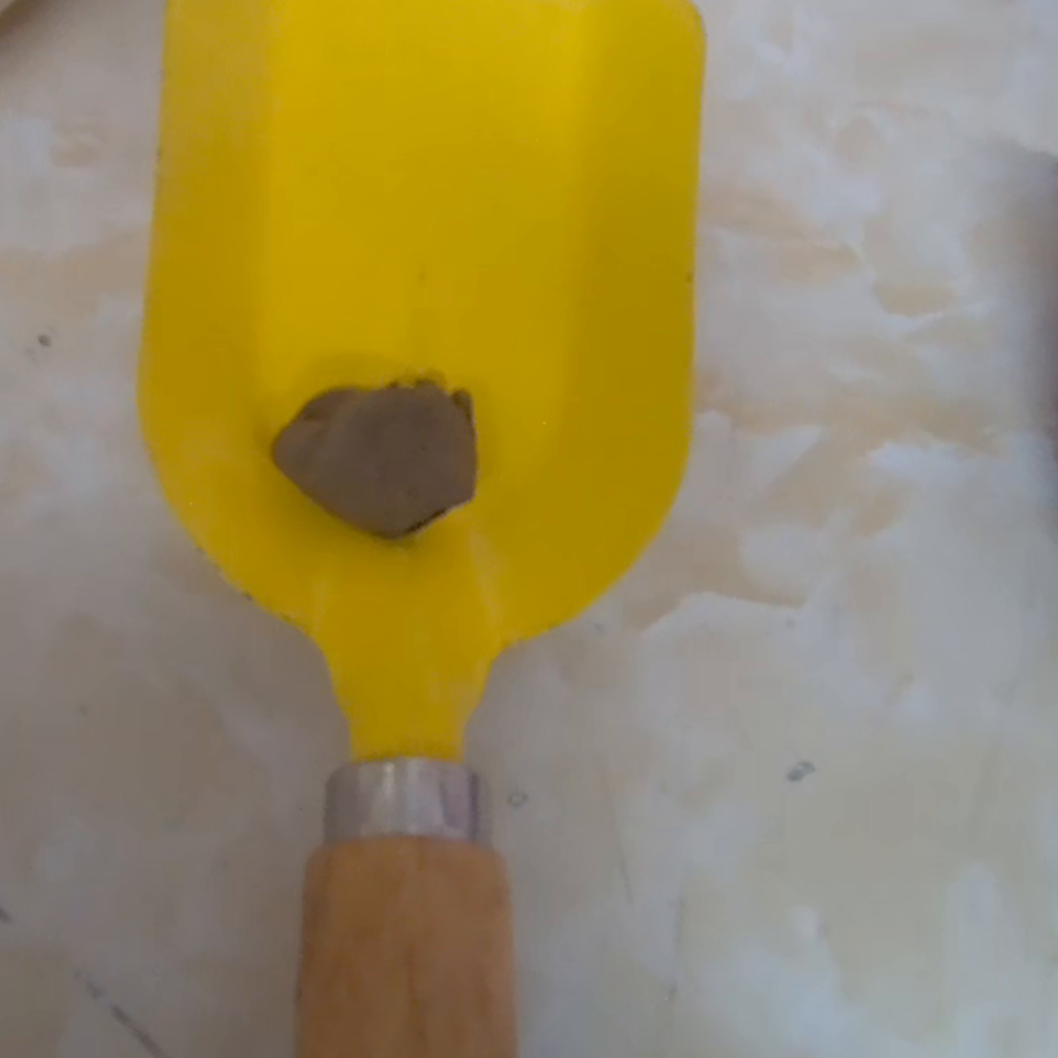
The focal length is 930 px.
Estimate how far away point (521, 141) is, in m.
0.128
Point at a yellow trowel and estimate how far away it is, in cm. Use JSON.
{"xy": [423, 252], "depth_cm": 12.6}
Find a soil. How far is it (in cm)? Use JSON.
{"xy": [379, 473], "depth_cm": 11.7}
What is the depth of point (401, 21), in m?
0.126
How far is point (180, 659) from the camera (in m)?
0.125
